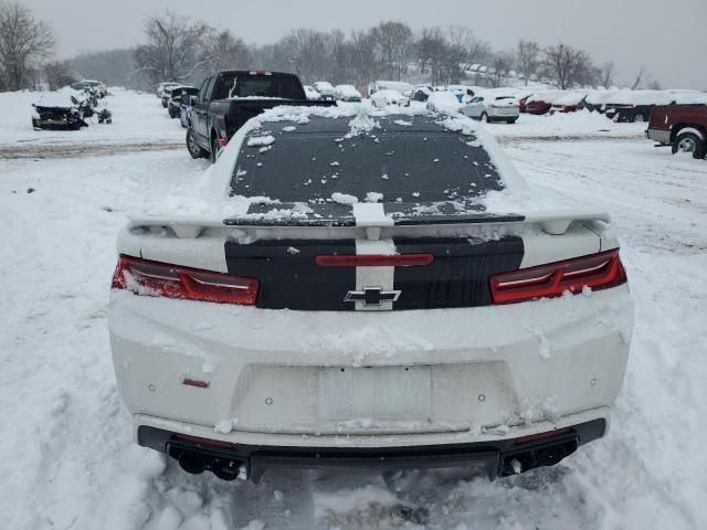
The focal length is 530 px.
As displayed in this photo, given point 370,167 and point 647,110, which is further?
point 647,110

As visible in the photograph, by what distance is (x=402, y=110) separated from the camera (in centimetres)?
358

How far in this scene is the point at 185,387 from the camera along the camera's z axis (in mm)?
1932

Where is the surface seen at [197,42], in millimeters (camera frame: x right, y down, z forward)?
(-19923, -28371, 67062)

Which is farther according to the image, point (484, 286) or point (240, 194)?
point (240, 194)

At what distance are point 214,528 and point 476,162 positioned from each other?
222 cm

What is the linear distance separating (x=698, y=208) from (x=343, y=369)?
8796mm

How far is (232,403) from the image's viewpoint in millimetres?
1896

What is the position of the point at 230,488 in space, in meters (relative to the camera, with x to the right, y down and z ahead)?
(-0.57, 1.04, 2.44)

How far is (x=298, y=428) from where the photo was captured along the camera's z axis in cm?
189

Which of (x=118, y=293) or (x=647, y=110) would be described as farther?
(x=647, y=110)

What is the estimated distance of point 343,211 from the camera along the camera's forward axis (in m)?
2.26

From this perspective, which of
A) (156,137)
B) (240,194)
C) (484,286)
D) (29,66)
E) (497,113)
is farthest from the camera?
(29,66)

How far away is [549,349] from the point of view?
1.92 m

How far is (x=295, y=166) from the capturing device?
283cm

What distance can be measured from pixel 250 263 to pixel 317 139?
1342mm

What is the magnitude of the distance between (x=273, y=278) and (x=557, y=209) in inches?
46.7

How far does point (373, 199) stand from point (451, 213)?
54 cm

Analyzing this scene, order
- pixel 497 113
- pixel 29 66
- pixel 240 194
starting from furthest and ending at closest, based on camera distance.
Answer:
pixel 29 66, pixel 497 113, pixel 240 194

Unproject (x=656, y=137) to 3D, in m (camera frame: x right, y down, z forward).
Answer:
(8.30, -3.49, 14.41)

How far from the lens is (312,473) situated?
2516 millimetres

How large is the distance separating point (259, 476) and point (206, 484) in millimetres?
606

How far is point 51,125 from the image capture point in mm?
20969
